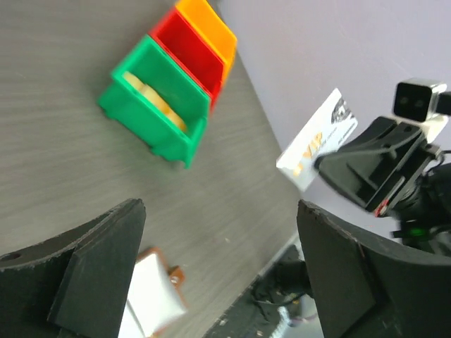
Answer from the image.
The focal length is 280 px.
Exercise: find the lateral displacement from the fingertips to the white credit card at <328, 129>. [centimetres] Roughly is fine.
10 cm right
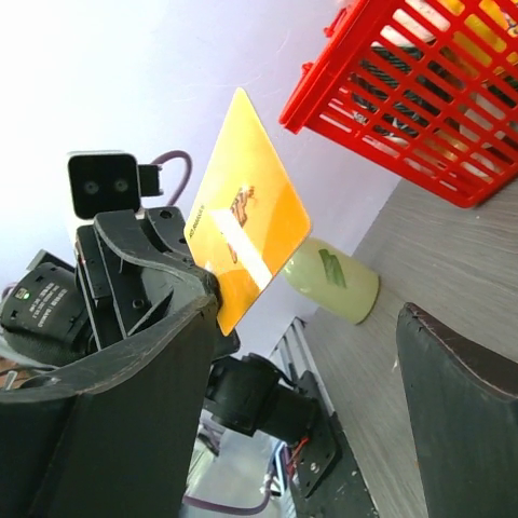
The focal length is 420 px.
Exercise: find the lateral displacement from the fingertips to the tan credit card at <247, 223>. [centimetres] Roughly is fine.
2 cm left
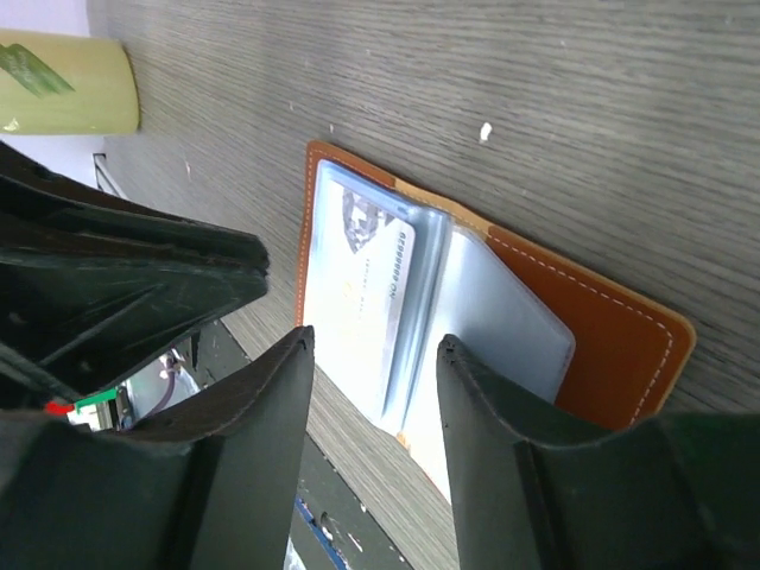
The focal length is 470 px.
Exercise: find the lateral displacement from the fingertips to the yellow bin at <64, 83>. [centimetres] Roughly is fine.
26 cm left
